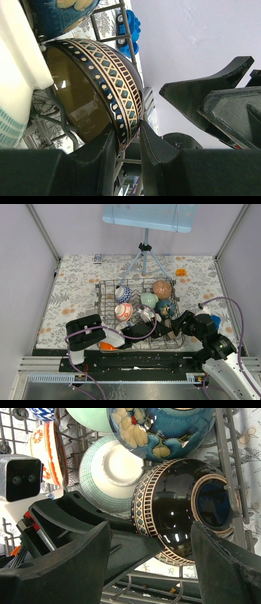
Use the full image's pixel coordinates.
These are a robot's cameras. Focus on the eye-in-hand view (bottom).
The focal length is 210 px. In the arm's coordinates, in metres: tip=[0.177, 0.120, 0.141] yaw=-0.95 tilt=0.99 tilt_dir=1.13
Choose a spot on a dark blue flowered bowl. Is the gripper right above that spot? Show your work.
Dark blue flowered bowl: at (163, 414)
Where the gripper would land: (180, 518)
Gap right in the image: about -0.013 m
Gap up in the image: about 0.090 m
Image right, in the arm's axes = (cos(yaw), sin(yaw)) = (cos(-0.95), sin(-0.95)) = (0.582, -0.813)
Image up, in the arm's axes = (-sin(yaw), cos(yaw)) = (0.813, 0.582)
Move = gap right * image right + gap up * image up = -0.013 * (0.582, -0.813) + 0.090 * (0.813, 0.582) = (0.066, 0.063) m
New position = tip + move = (0.177, 0.120) + (0.066, 0.063) = (0.243, 0.183) m
Length of the move = sqrt(0.066^2 + 0.063^2) = 0.091 m
Lined up (within 0.02 m)? 0.091 >= 0.02, so no
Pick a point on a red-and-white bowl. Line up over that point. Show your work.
Red-and-white bowl: at (47, 446)
Where the gripper would land: (180, 518)
Gap right in the image: about -0.235 m
Gap up in the image: about 0.091 m
Image right, in the arm's axes = (cos(yaw), sin(yaw)) = (cos(-0.95), sin(-0.95)) = (0.582, -0.813)
Image up, in the arm's axes = (-sin(yaw), cos(yaw)) = (0.813, 0.582)
Move = gap right * image right + gap up * image up = -0.235 * (0.582, -0.813) + 0.091 * (0.813, 0.582) = (-0.063, 0.244) m
New position = tip + move = (0.177, 0.120) + (-0.063, 0.244) = (0.114, 0.364) m
Length of the move = sqrt((-0.063)^2 + 0.244^2) = 0.252 m
Already lined up (within 0.02 m)? 0.252 >= 0.02, so no
